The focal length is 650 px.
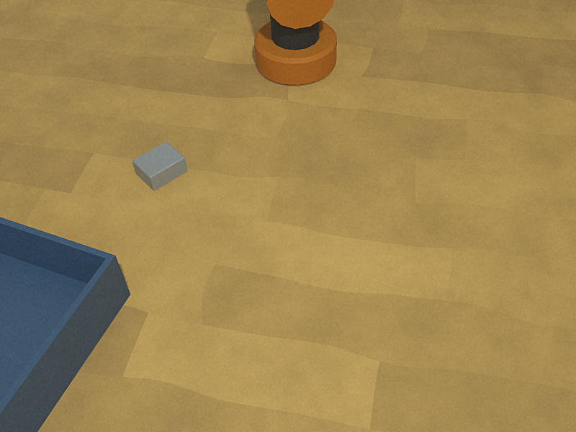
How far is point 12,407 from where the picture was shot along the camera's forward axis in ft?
1.39

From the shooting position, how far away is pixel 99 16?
0.81 metres

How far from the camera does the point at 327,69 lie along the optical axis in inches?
27.73

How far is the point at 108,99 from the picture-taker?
702 mm

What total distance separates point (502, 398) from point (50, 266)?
1.216 ft

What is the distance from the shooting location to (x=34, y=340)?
505 millimetres

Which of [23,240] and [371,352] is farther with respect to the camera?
[23,240]

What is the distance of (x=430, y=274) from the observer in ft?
1.76

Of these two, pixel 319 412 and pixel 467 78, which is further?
pixel 467 78

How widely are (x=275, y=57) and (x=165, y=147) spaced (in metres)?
0.16

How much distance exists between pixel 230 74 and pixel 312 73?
9.6 cm

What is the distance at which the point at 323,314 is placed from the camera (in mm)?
514

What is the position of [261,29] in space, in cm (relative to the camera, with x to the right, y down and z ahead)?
(-2.9, -20.5, 71.7)

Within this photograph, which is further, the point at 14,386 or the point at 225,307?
the point at 225,307

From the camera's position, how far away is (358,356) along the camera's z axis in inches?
19.24

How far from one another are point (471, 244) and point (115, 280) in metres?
0.29

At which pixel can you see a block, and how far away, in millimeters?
[160,165], 604 millimeters

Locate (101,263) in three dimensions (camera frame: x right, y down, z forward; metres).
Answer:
(-0.143, 0.036, 0.500)
